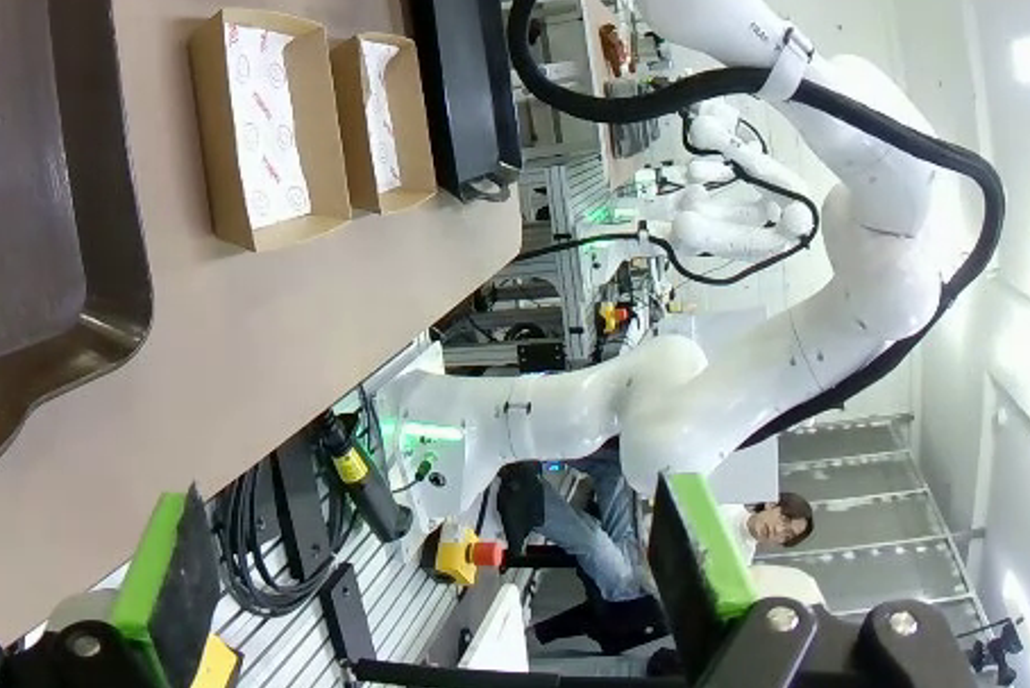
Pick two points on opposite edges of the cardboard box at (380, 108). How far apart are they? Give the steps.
Actual size ≈ 15.4 cm
Edge pixels: (369, 32), (396, 209)
Apparent size = √((396 - 369)² + (209 - 32)²) = 179 px
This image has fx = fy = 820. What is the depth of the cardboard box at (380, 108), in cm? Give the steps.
Depth = focal length · actual size / apparent size = 820 · 15.4 / 179 = 70.5 cm
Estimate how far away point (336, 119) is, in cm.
64.2
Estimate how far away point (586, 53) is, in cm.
250.8
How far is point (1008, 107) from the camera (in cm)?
294.6
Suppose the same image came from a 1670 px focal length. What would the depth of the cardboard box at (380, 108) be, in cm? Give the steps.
Depth = focal length · actual size / apparent size = 1670 · 15.4 / 179 = 143.7 cm
